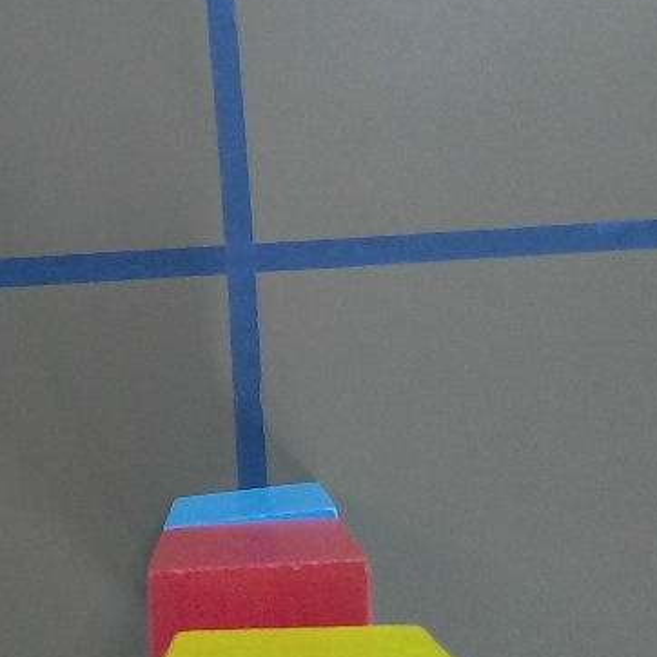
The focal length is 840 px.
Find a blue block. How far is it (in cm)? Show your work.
Position in the image: (305, 500)
Edge pixels: (172, 510), (331, 500)
Span in pixels = sqrt((331 - 172)**2 + (510 - 500)**2) = 159 px
Physical span ~ 5.0 cm
Distance from the camera = focal length * physical span / span in pixels = 840 * 5.0 / 159 = 26.4 cm
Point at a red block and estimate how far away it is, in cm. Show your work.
Position in the image: (260, 574)
Edge pixels: (148, 604), (364, 554)
Span in pixels = sqrt((364 - 148)**2 + (604 - 554)**2) = 222 px
Physical span ~ 5.1 cm
Distance from the camera = focal length * physical span / span in pixels = 840 * 5.1 / 222 = 19.3 cm
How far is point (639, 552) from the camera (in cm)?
28.3
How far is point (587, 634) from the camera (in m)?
0.282
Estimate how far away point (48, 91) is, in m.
0.290
